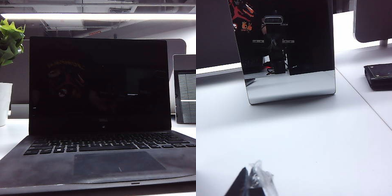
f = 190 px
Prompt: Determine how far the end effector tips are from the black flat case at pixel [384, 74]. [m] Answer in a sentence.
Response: The gap from the gripper tips to the black flat case at pixel [384, 74] is around 0.430 m.

